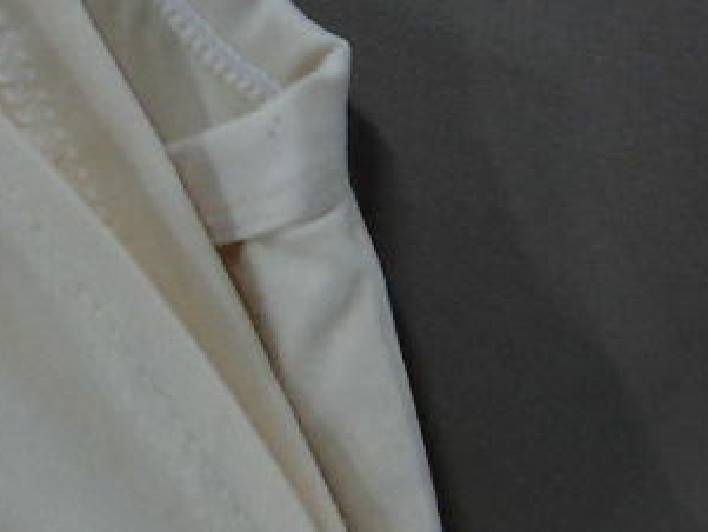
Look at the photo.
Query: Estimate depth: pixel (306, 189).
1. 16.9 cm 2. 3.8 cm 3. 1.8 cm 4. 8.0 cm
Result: 1.
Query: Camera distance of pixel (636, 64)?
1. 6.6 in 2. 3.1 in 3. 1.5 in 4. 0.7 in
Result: 1.
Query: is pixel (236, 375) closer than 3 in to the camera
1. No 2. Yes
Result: 1.
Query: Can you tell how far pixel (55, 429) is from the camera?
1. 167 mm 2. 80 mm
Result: 1.
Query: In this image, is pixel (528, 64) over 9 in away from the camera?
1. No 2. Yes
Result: 1.
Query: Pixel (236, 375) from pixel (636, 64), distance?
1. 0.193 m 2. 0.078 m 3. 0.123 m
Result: 2.
